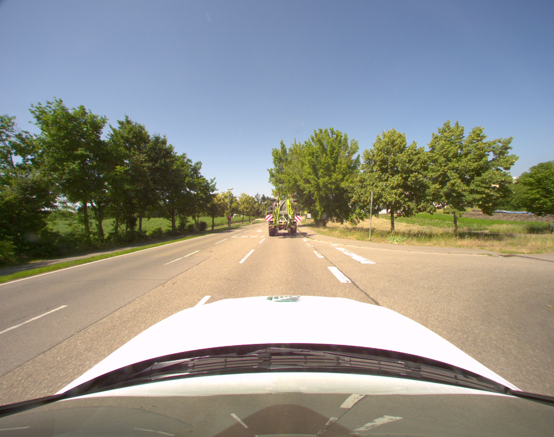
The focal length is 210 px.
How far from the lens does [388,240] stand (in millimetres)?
13261

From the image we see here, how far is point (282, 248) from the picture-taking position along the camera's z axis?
10013mm

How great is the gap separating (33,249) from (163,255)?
8820 mm

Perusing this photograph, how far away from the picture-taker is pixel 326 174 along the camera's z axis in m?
26.5

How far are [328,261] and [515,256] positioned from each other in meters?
8.15

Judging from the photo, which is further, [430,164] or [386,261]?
[430,164]

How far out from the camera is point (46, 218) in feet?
42.5

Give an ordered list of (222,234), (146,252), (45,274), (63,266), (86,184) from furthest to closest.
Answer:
(222,234)
(86,184)
(146,252)
(63,266)
(45,274)

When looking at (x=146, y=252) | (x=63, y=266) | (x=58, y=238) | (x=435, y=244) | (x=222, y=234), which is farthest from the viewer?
(x=222, y=234)

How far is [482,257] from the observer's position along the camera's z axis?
8010 mm

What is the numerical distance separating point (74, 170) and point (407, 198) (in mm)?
25489

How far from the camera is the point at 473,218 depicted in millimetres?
47940

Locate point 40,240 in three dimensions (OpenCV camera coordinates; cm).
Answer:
(-1353, 128, 1165)

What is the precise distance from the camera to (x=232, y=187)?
3257 centimetres

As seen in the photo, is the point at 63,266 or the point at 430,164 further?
the point at 430,164

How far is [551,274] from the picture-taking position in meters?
5.54

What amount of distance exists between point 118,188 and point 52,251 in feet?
20.0

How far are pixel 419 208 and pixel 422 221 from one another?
4001 centimetres

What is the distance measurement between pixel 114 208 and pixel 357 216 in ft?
81.4

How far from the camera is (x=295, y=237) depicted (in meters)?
15.4

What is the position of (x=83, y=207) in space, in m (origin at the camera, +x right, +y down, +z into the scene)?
(-14.25, -0.70, 14.98)

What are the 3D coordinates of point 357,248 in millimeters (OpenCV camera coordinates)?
(3823, 1530, 10399)

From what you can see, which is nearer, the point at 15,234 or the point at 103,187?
the point at 15,234
